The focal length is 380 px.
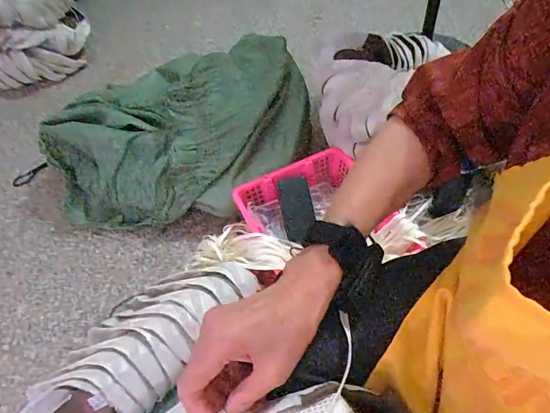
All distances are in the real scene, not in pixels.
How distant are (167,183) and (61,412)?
491 millimetres

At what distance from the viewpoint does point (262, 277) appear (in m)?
0.781

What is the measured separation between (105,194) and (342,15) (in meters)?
0.998

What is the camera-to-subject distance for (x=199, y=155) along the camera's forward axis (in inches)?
36.38

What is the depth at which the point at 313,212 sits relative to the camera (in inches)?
38.60

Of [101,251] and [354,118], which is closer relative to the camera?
[354,118]

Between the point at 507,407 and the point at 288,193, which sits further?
the point at 288,193

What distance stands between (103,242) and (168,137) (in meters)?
0.339

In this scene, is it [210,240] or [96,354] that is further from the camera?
[210,240]

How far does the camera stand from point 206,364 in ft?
0.965

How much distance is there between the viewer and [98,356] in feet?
2.312

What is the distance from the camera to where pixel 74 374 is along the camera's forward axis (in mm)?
683

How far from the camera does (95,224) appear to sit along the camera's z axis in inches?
41.47

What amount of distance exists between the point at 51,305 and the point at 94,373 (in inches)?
13.79

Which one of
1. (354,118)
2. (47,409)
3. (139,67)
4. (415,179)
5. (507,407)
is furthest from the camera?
(139,67)

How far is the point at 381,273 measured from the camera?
373 mm

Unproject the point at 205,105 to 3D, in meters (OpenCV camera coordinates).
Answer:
(-0.166, -0.243, 0.933)

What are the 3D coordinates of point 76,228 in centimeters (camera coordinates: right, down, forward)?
(-53.6, 6.0, 106.9)

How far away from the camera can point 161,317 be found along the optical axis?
0.727 metres

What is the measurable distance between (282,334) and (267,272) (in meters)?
0.480

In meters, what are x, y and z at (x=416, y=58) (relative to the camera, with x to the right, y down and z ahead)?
(0.359, -0.373, 0.949)

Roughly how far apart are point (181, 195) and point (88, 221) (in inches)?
12.42

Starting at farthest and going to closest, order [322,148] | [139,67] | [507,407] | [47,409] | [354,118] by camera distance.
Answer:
[139,67]
[322,148]
[354,118]
[47,409]
[507,407]
